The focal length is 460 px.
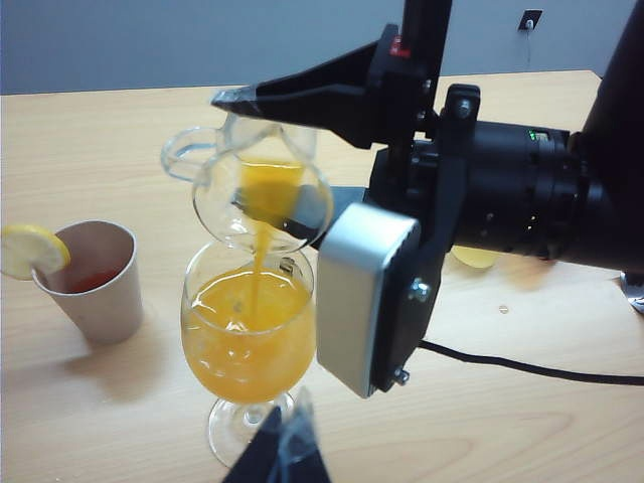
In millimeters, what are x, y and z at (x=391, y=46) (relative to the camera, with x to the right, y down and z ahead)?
(23, -74, 173)

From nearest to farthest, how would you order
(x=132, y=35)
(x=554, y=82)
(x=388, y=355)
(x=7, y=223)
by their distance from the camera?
(x=388, y=355) → (x=7, y=223) → (x=554, y=82) → (x=132, y=35)

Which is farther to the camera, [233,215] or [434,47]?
[233,215]

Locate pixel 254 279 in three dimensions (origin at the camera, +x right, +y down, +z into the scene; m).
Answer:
(-0.041, 0.020, 0.246)

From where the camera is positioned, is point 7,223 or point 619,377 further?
point 7,223

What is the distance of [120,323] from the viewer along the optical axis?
0.389m

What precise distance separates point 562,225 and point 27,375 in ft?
1.362

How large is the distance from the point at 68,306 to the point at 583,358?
0.466 metres

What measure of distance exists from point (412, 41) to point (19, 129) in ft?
1.980

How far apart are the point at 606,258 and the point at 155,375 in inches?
13.83

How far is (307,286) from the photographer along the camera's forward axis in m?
0.265

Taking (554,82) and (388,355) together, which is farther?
(554,82)

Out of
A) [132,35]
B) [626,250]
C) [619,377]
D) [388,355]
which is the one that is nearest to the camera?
[388,355]

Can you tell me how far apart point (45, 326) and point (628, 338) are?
0.571 meters

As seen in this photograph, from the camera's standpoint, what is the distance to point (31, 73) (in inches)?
62.51

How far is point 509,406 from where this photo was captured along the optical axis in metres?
0.414

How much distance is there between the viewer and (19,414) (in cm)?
36.1

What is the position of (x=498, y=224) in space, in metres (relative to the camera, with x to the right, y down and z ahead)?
(0.069, -0.007, 0.189)

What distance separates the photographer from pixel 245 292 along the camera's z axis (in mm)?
255

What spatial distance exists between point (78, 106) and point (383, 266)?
652 mm

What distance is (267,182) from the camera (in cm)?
19.9

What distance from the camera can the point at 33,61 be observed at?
156.0cm

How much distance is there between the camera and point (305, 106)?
0.184 meters
